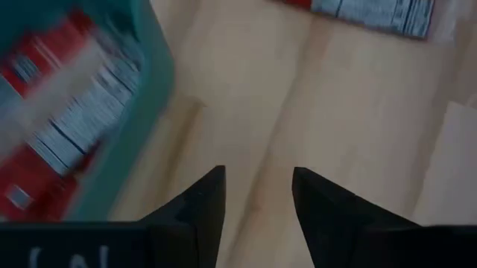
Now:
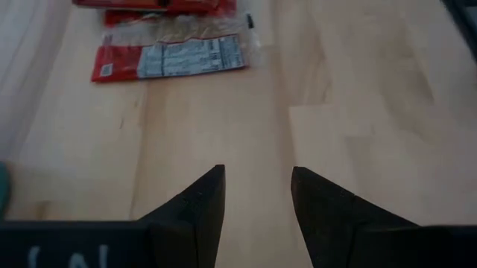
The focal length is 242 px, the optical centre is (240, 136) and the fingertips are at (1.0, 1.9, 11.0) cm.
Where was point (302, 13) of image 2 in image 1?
out of view
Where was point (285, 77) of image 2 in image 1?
[464, 67]
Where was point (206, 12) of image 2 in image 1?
out of view
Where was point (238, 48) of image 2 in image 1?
[429, 15]
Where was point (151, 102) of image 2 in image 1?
[311, 42]
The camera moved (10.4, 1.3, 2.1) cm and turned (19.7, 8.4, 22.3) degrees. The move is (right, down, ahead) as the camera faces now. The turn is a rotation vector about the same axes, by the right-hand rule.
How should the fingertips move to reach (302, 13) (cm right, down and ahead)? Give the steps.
In image 1: out of view, so can't triangulate
Depth ≈ 29.4 cm
Right of the camera = (x - centre x) * depth / focal length = (302 - 240) * 29.4 / 242 = 7.5 cm
Down from the camera = (y - centre y) * depth / focal length = (13 - 136) * 29.4 / 242 = -14.9 cm
Offset = (right, down, depth) - fingertips = (7.5, -14.9, 29.4) - (1.0, 1.9, 11.0) = (6.5, -16.8, 18.4) cm
If I closed now, would that point be between the fingertips? no
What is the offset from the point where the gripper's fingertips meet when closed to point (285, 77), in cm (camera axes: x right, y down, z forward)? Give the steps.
In image 1: (464, 67)
Lens distortion: small
Corrected for the turn = (464, 67) rotated by (-19.7, -8.4, -22.3) degrees = (372, 93)
Parallax in x = 372 - 285 = 87 px
Pixels from centre = 372 - 240 = 132 px
Depth = (focal length * move right - pixels from centre * move ahead) / parallax = (242 * 10.4 - 132 * 2.1) / 87 = (2516.8 - 277.2) / 87 = 2239.6 / 87 = 25.7 cm
Right of the camera = (x - centre x) * depth / focal length = (285 - 240) * 25.7 / 242 = 4.8 cm
Down from the camera = (y - centre y) * depth / focal length = (77 - 136) * 25.7 / 242 = -6.3 cm
Offset = (right, down, depth) - fingertips = (4.8, -6.3, 25.7) - (1.0, 1.9, 11.0) = (3.8, -8.2, 14.7) cm
If I closed now, would that point be between the fingertips? no
